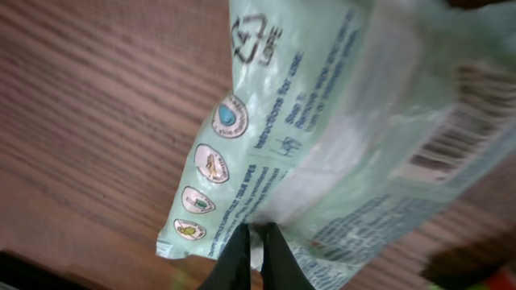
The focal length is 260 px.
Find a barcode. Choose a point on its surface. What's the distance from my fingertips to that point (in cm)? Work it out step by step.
Where the fingertips would meet: at (255, 238), depth ≈ 9.5 cm
Barcode: at (476, 123), depth ≈ 7.1 cm
Ahead = object depth - fingertip depth = 7.1 - 9.5 = -2.4 cm
Right of the fingertips ≈ 6.0 cm
Down from the fingertips ≈ -4.0 cm
Total distance = √(ahead² + right² + down²) = √((-2.4)² + 6.0² + (-4.0)²) = 7.6 cm
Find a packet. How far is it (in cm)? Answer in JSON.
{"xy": [359, 127], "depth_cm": 8.0}
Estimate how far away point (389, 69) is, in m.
0.072
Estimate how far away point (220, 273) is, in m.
0.061
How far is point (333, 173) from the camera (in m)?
0.088
